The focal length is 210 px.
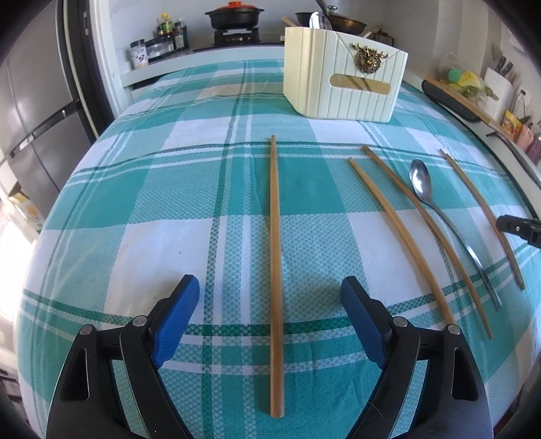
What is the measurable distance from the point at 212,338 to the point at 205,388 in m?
0.030

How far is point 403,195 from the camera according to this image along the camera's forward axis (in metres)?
0.164

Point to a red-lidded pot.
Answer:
(234, 15)

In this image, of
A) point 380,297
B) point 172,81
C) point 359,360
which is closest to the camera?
point 359,360

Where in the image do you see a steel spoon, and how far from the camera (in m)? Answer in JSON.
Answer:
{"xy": [420, 184], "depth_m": 0.157}

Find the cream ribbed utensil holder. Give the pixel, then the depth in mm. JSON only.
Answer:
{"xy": [342, 80], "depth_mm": 204}

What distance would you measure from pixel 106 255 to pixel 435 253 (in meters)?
0.259

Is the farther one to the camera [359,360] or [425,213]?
[425,213]

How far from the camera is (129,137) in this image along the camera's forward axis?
0.235m

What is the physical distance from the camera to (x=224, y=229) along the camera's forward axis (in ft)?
0.463

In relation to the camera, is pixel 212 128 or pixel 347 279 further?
pixel 212 128

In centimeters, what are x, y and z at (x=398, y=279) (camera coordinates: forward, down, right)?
(11.7, 3.7, 8.7)

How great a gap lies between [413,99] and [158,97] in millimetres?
649

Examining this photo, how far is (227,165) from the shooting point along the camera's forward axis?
183mm

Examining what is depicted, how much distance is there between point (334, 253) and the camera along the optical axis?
0.130 metres

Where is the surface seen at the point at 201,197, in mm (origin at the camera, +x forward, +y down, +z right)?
(161, -21, -54)

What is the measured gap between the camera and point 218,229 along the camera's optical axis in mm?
142

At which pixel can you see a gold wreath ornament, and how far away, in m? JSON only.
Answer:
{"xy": [368, 58], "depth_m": 0.173}

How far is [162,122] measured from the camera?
0.834 ft

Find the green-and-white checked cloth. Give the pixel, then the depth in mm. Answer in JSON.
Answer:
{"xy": [168, 188], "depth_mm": 167}

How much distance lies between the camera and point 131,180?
0.578 ft

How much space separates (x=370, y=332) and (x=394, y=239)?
0.292 ft

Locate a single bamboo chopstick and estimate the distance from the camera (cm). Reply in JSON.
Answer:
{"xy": [276, 270], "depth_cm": 12.3}
